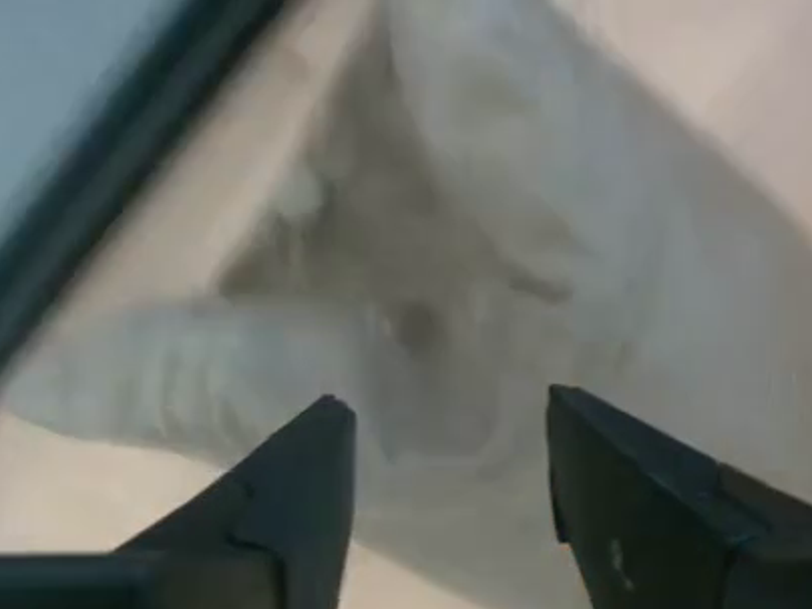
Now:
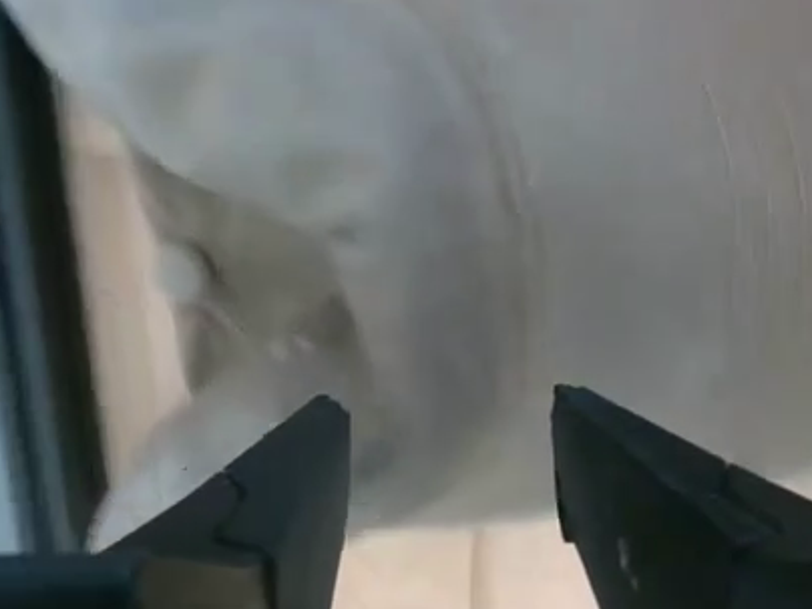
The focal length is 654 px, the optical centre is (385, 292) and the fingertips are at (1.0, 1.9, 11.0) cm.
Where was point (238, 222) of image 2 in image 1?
[389, 187]
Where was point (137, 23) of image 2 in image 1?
[490, 46]
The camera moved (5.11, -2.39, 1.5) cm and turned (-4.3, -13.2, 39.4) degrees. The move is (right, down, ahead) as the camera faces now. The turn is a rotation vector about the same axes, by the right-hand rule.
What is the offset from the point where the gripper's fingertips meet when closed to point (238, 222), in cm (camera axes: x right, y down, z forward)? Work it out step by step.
Same point in image 1: (389, 187)
Lens distortion: small
Without the rotation = (389, 187) rotated by (4.3, 13.2, -39.4) degrees = (444, 109)
Shift in x = 444 − 238 = 206 px
Pixels from centre = 444 − 385 = 59 px
Depth = (focal length × move right − pixels from centre × move ahead) ÷ shift = (654 × 5.11 − 59 × 1.5) ÷ 206 = (3341.94 − 88.5) ÷ 206 = 3253.44 ÷ 206 = 15.8 cm
Right of the camera = (x − centre x) × depth ÷ focal length = (238 − 385) × 15.8 ÷ 654 = -3.6 cm
Down from the camera = (y − centre y) × depth ÷ focal length = (222 − 292) × 15.8 ÷ 654 = -1.7 cm
From the fingertips = (right, down, depth) − fingertips = (-3.6, -1.7, 15.8) − (1.0, 1.9, 11.0) = (-4.6, -3.6, 4.8) cm
Between the fingers? no
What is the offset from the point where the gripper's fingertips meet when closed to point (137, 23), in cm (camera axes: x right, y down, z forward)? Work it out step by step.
Same point in image 1: (490, 46)
Lens distortion: small
Without the rotation = (490, 46) rotated by (4.3, 13.2, -39.4) degrees = (431, -81)
Shift in x = 431 − 137 = 294 px
Pixels from centre = 431 − 385 = 46 px
Depth = (focal length × move right − pixels from centre × move ahead) ÷ shift = (654 × 5.11 − 46 × 1.5) ÷ 294 = (3341.94 − 69) ÷ 294 = 3272.94 ÷ 294 = 11.1 cm
Right of the camera = (x − centre x) × depth ÷ focal length = (137 − 385) × 11.1 ÷ 654 = -4.2 cm
Down from the camera = (y − centre y) × depth ÷ focal length = (23 − 292) × 11.1 ÷ 654 = -4.6 cm
From the fingertips = (right, down, depth) − fingertips = (-4.2, -4.6, 11.1) − (1.0, 1.9, 11.0) = (-5.2, -6.5, 0.1) cm
Between the fingers? no
